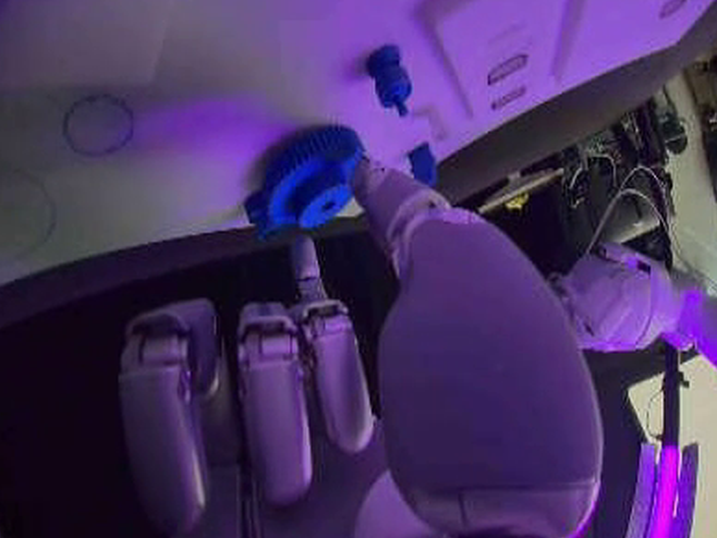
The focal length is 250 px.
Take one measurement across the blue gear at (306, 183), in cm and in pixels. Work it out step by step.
Actual size ≈ 7.2 cm
Opposite edges: (258, 232), (355, 136)
Size in the image = sqrt((355 - 258)^2 + (232 - 136)^2) = 136 px
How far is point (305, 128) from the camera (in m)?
0.11
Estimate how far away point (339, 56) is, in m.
0.07
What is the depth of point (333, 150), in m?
0.11
